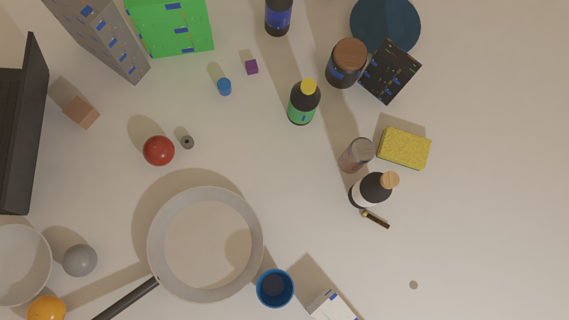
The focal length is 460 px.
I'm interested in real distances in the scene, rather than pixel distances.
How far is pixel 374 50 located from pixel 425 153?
0.895 feet

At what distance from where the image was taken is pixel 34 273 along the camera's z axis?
0.944 meters

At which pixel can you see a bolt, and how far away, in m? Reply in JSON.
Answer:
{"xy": [374, 219], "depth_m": 1.000}

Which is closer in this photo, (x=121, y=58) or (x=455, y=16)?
(x=121, y=58)

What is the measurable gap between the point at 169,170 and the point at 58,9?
0.379 metres

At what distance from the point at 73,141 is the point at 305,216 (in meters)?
0.538

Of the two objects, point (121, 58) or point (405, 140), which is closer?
point (121, 58)

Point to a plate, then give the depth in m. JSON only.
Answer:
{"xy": [385, 23], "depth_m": 1.105}

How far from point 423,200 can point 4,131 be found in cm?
93.0

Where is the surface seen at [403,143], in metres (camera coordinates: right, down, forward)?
(0.264, -0.037, 1.014)

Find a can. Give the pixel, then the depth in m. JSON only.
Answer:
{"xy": [357, 155], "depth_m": 0.901}

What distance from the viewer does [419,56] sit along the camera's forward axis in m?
1.098

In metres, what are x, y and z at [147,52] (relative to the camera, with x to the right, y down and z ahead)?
(-0.317, -0.249, 1.059)

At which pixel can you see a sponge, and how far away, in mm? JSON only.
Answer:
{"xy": [404, 148], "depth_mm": 1012}

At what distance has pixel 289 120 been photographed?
104.6 cm

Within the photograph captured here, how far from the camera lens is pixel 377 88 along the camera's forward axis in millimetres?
1029

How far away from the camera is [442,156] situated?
1.051 m

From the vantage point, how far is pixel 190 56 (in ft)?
3.489

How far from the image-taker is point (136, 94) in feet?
3.403

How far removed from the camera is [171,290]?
36.18 inches

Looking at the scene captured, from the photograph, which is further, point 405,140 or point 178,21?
point 405,140
